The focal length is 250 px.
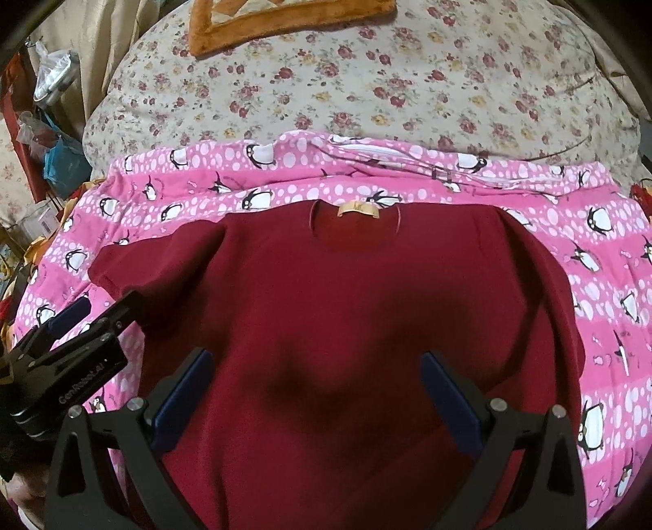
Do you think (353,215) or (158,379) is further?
(353,215)

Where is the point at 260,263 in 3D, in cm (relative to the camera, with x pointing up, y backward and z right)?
(1.6, -24.9, -5.5)

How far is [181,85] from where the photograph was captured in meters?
0.357

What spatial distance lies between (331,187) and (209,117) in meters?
0.298

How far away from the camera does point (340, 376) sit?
162mm

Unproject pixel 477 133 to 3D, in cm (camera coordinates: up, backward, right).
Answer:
(22.0, -27.2, 24.6)

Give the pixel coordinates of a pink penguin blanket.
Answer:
[603, 261]

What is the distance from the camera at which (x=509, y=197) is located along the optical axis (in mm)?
273

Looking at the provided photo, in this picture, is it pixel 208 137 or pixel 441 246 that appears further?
pixel 208 137

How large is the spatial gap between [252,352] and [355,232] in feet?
0.528

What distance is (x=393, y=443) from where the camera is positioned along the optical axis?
0.123 metres

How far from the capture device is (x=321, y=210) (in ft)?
0.979

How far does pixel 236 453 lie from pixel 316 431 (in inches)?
2.23

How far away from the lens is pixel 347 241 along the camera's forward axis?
253 mm

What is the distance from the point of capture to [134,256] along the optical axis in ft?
0.996

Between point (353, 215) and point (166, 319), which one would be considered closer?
point (166, 319)

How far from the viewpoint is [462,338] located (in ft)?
0.535

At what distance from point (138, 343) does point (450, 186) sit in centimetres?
43.8

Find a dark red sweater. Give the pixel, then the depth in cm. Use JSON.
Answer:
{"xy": [334, 310], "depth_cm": 20.0}

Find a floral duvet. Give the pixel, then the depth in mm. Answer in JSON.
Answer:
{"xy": [366, 81], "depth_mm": 303}
